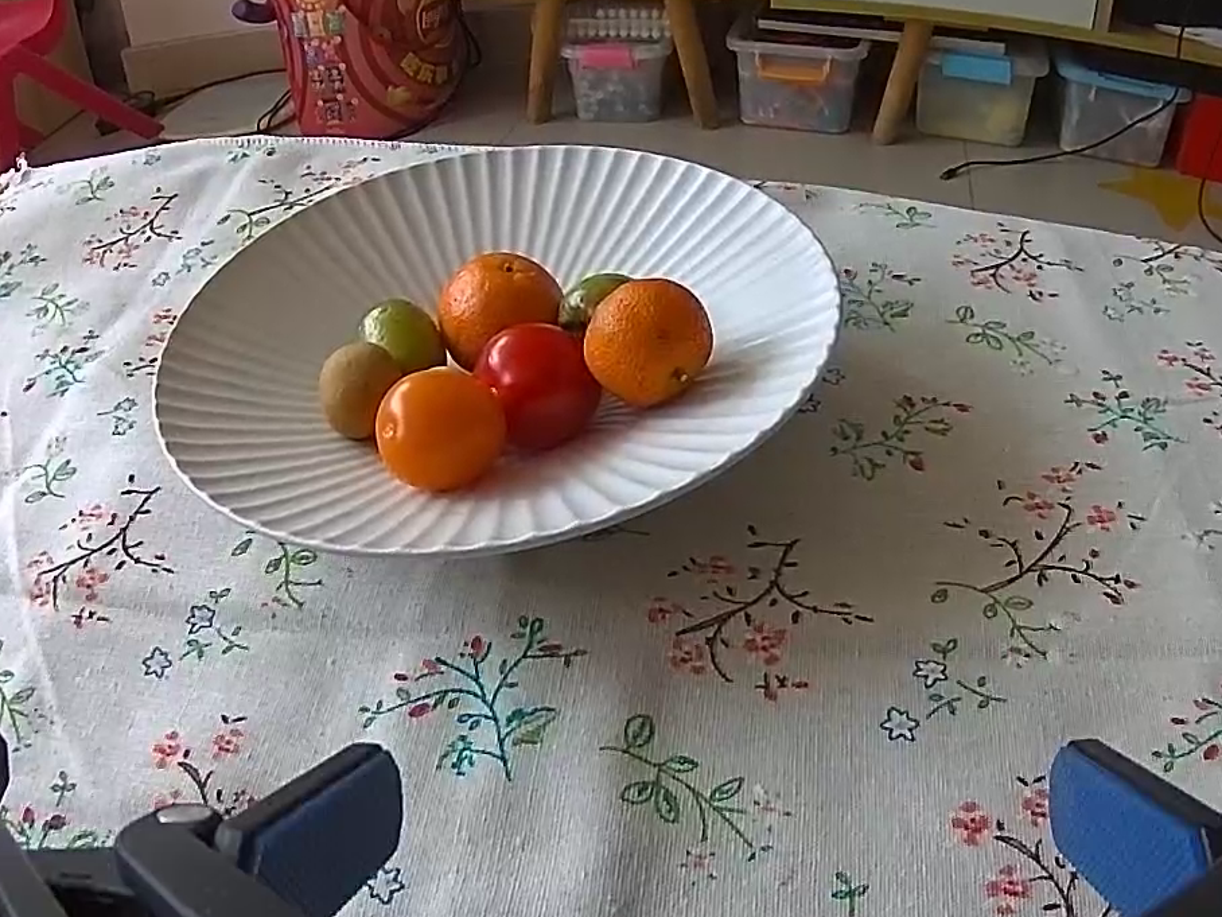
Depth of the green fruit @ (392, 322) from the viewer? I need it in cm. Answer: 30.1 cm
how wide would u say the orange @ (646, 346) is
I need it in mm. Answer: 36 mm
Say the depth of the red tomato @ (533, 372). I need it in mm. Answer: 280 mm
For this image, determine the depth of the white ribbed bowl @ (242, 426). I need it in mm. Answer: 273 mm
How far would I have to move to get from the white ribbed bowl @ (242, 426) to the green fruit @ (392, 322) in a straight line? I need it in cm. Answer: 5.9 cm
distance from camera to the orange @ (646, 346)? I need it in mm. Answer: 273 mm
